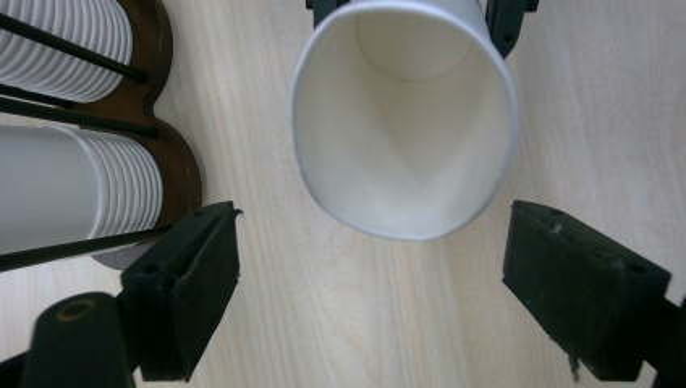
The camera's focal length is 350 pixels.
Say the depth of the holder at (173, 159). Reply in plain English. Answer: Looks like 8.8 inches.
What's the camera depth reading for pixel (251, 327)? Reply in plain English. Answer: Looks like 8.9 inches.
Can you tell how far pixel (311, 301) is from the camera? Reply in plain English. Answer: Close to 8.5 inches.
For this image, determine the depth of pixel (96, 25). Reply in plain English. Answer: 8.0 inches.
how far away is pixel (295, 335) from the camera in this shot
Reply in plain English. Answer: 8.6 inches.
